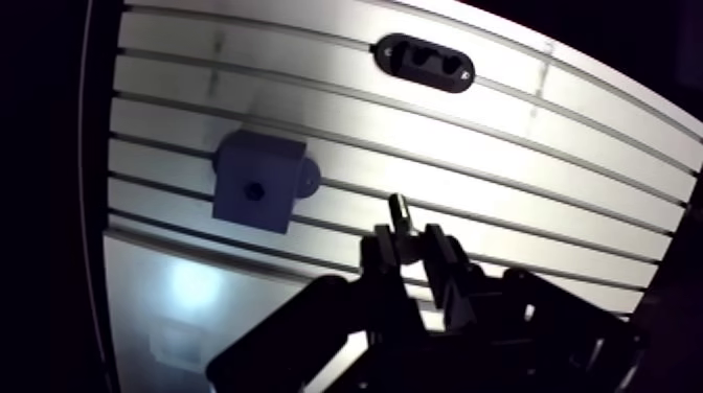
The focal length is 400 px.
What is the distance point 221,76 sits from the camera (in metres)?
0.39

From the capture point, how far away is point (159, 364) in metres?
0.53

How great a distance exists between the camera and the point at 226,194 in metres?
0.37

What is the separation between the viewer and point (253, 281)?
1.551ft

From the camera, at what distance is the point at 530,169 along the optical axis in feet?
1.40

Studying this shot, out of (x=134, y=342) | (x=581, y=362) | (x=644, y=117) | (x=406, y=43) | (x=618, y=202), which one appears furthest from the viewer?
(x=134, y=342)

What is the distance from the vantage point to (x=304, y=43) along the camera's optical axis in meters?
0.38

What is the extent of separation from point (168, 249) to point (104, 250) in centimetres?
10.7

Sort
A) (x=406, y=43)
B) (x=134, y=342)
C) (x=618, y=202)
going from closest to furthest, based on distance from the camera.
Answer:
(x=406, y=43) < (x=618, y=202) < (x=134, y=342)

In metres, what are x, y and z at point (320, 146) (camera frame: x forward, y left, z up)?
(0.421, 0.017, 0.057)

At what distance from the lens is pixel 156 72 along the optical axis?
390 millimetres

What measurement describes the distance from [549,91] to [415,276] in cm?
27.1

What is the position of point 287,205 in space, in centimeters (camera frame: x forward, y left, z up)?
(36.9, 4.5, -0.4)

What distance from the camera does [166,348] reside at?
518 mm

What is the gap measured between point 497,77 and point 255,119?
0.26 meters

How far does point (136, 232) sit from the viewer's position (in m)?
0.46

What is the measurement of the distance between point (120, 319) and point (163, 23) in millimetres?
404

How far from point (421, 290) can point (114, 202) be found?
0.40m

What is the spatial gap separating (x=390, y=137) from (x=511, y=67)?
154mm

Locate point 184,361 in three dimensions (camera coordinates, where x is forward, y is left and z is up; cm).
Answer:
(52.6, 22.3, -23.6)

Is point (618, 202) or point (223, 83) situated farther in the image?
point (618, 202)

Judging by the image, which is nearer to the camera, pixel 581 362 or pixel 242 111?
pixel 581 362

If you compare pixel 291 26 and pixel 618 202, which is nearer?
pixel 291 26
